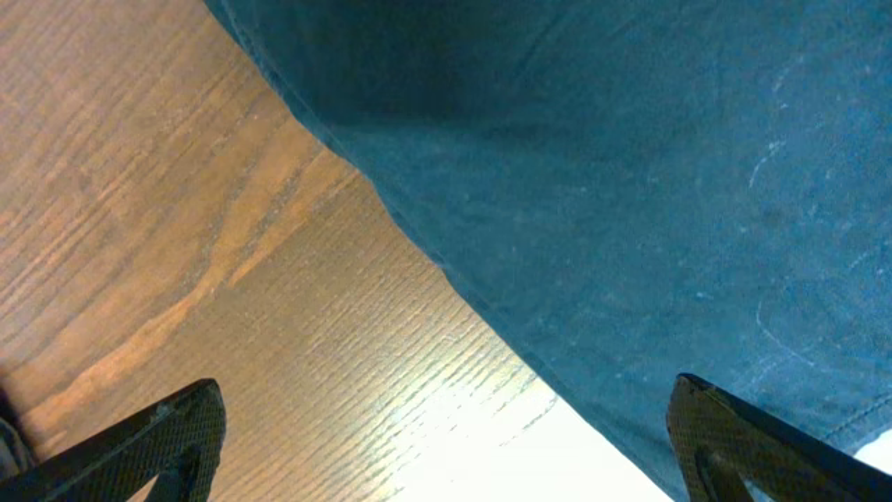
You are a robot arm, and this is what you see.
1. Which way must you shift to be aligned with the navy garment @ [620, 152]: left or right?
right
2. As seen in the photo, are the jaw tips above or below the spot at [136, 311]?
below
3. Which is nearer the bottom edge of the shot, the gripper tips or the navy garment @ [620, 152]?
the gripper tips
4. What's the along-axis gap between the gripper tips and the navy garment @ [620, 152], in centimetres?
15.0
